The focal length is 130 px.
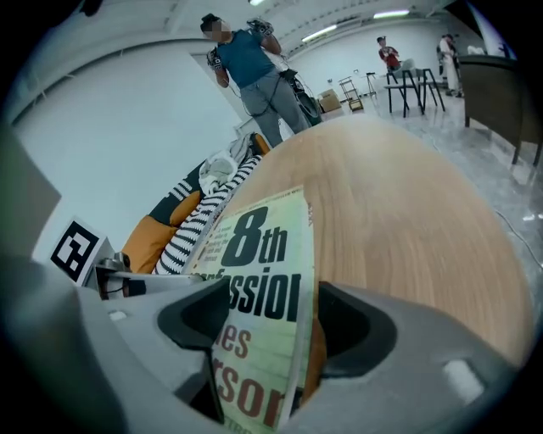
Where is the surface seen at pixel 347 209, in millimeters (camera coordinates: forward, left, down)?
(139, -87, -12)

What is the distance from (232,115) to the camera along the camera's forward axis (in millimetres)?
1557

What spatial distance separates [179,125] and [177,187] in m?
0.757

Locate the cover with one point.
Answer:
(254, 305)

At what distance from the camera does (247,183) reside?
41.8 centimetres

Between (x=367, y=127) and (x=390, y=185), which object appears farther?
(x=367, y=127)

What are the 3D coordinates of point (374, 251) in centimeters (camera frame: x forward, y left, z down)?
(9.4, -8.9, 2.8)

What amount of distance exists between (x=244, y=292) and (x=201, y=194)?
1.197 meters

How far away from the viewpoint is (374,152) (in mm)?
176

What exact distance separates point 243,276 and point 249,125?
1.950m

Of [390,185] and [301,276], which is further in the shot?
[390,185]

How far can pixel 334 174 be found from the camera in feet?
0.644

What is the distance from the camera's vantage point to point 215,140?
139.7cm

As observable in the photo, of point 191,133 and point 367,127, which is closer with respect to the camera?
point 367,127

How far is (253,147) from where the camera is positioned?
42.94 inches

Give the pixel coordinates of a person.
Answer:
(249, 73)

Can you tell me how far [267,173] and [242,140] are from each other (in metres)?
0.980

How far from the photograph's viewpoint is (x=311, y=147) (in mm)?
339

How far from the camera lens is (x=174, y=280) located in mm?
99
